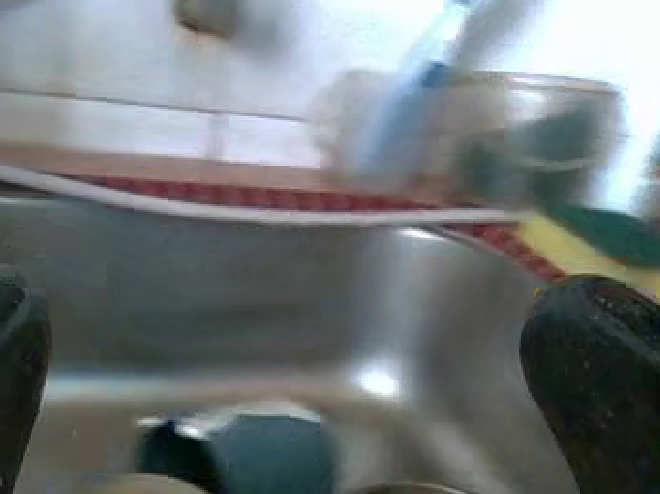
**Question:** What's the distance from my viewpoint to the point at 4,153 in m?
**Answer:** Depth: 0.480 m.

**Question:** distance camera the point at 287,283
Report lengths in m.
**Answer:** Close to 0.520 m.

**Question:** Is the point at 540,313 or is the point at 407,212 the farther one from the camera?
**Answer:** The point at 407,212, it's more distant.

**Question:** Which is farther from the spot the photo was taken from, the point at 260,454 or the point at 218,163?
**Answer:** That's the point at 218,163.

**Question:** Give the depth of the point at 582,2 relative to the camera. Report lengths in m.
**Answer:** Depth: 0.615 m.

